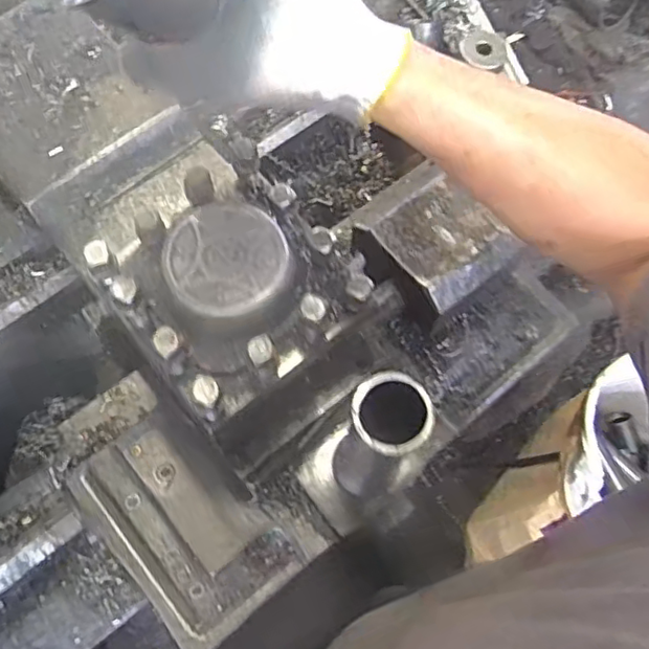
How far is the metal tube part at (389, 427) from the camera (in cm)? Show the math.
Edges: (419, 383), (339, 486)
Physical size ≈ 10.0 cm
Size in the image = √((419 - 339)² + (486 - 383)²) = 130 px
Focal length ≈ 650 px
Distance from the camera = focal length · physical size / size in the image = 650 · 10.0 / 130 = 50.0 cm
